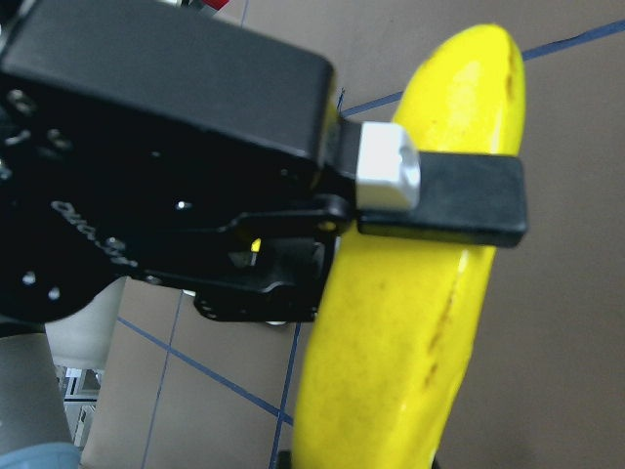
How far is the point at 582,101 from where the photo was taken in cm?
35.6

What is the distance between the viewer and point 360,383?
0.104 meters

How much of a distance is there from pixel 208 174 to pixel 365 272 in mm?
42

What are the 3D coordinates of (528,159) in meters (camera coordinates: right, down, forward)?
(0.181, -0.062, 0.381)

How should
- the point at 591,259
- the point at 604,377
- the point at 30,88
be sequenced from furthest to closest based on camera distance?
the point at 591,259, the point at 604,377, the point at 30,88

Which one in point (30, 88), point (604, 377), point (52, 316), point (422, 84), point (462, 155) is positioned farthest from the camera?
point (604, 377)

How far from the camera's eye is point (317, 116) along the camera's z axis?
0.086 m

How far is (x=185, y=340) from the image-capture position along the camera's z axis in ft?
2.731

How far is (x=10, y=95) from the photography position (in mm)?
77

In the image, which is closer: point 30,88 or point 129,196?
point 30,88

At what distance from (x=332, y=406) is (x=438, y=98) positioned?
79 millimetres

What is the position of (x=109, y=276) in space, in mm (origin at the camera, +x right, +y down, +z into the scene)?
(-65, 14, 144)

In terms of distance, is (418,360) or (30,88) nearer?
(30,88)

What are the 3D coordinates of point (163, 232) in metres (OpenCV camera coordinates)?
(-0.039, 0.000, 0.117)

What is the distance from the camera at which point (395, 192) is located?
91 millimetres

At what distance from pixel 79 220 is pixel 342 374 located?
76mm

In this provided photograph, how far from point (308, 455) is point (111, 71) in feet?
0.309

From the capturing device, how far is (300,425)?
114 mm

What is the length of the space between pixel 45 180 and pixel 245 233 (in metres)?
0.046

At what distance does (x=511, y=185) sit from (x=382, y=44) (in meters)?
0.531

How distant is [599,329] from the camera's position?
311 mm

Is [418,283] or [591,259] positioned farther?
[591,259]

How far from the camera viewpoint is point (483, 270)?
104mm
